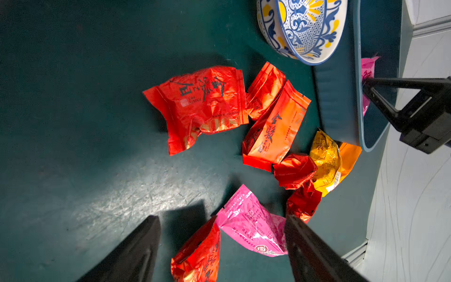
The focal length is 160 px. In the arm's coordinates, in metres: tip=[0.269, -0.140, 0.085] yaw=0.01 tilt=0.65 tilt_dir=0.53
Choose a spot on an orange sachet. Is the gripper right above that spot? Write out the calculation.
Orange sachet: pixel (270, 137)
Spot straight below the gripper: (181, 180)
Error right in the picture ≈ 0.093 m
Error up in the picture ≈ 0.036 m
Picture right, in the arm's axes = (cos(yaw), sin(yaw)) = (cos(0.01), sin(0.01)) = (1.000, 0.010)
Picture up, in the arm's axes = (-sin(yaw), cos(yaw)) = (-0.010, 1.000)
Move = error right · picture right + error up · picture up = 0.093 · (1.000, 0.010) + 0.036 · (-0.010, 1.000) = (0.093, 0.037) m
Goal = tip + move = (0.269, -0.140) + (0.093, 0.037) = (0.362, -0.103) m
Length of the move = √(0.093² + 0.037²) = 0.100 m
Lined up (within 0.02 m)? 0.100 ≥ 0.02, so no
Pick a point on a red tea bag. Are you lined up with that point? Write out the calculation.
Red tea bag: pixel (199, 101)
Spot straight below the gripper: (181, 180)
Error right in the picture ≈ 0.009 m
Error up in the picture ≈ 0.072 m
Picture right, in the arm's axes = (cos(yaw), sin(yaw)) = (cos(0.01), sin(0.01)) = (1.000, 0.010)
Picture up, in the arm's axes = (-sin(yaw), cos(yaw)) = (-0.010, 1.000)
Move = error right · picture right + error up · picture up = 0.009 · (1.000, 0.010) + 0.072 · (-0.010, 1.000) = (0.008, 0.072) m
Goal = tip + move = (0.269, -0.140) + (0.008, 0.072) = (0.277, -0.068) m
Length of the move = √(0.008² + 0.072²) = 0.072 m
Lined up (within 0.02 m)? 0.072 ≥ 0.02, so no
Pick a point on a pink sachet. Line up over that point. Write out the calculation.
Pink sachet: pixel (252, 226)
Spot straight below the gripper: (181, 180)
Error right in the picture ≈ 0.071 m
Error up in the picture ≈ -0.061 m
Picture right, in the arm's axes = (cos(yaw), sin(yaw)) = (cos(0.01), sin(0.01)) = (1.000, 0.010)
Picture up, in the arm's axes = (-sin(yaw), cos(yaw)) = (-0.010, 1.000)
Move = error right · picture right + error up · picture up = 0.071 · (1.000, 0.010) + (-0.061) · (-0.010, 1.000) = (0.072, -0.060) m
Goal = tip + move = (0.269, -0.140) + (0.072, -0.060) = (0.341, -0.200) m
Length of the move = √(0.072² + (-0.060)²) = 0.094 m
Lined up before the move (within 0.02 m)? 0.094 ≥ 0.02, so no
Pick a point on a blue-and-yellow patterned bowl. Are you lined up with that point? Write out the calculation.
Blue-and-yellow patterned bowl: pixel (301, 25)
Spot straight below the gripper: (181, 180)
Error right in the picture ≈ 0.152 m
Error up in the picture ≈ 0.160 m
Picture right, in the arm's axes = (cos(yaw), sin(yaw)) = (cos(0.01), sin(0.01)) = (1.000, 0.010)
Picture up, in the arm's axes = (-sin(yaw), cos(yaw)) = (-0.010, 1.000)
Move = error right · picture right + error up · picture up = 0.152 · (1.000, 0.010) + 0.160 · (-0.010, 1.000) = (0.150, 0.162) m
Goal = tip + move = (0.269, -0.140) + (0.150, 0.162) = (0.419, 0.022) m
Length of the move = √(0.150² + 0.162²) = 0.221 m
Lined up (within 0.02 m)? 0.221 ≥ 0.02, so no
